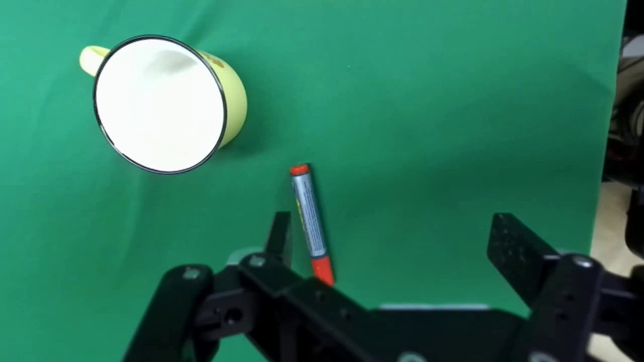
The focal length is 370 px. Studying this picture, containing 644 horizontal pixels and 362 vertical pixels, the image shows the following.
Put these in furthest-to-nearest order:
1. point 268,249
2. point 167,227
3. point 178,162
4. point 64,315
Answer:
point 64,315 → point 167,227 → point 178,162 → point 268,249

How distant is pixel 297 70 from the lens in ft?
1.08

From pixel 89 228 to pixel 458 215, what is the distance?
37.4 cm

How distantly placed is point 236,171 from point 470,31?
0.800ft

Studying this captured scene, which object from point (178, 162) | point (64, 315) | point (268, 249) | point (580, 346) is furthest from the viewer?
point (64, 315)

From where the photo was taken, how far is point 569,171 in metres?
0.34

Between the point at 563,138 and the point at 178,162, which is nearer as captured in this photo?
the point at 178,162

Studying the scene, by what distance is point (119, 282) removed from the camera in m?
0.40

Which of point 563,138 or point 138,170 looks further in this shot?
point 138,170

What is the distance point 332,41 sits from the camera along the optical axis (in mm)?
321

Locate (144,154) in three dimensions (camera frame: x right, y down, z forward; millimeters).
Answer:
(-139, -22, 285)

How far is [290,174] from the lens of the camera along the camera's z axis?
1.131 ft

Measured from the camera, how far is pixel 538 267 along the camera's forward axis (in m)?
0.13

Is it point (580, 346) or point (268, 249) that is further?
point (268, 249)

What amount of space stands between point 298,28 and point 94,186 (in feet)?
0.83

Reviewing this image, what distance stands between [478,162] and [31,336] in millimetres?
525

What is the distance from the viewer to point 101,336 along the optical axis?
16.51 inches

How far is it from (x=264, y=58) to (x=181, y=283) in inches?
10.48

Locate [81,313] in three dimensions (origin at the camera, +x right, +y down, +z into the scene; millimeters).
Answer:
(-271, 147, 413)

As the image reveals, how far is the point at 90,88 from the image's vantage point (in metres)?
0.35

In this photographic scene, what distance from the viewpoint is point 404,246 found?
36.8cm

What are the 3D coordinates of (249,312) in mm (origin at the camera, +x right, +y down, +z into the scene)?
(-23, 41, 115)

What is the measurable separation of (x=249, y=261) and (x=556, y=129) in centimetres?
32.3
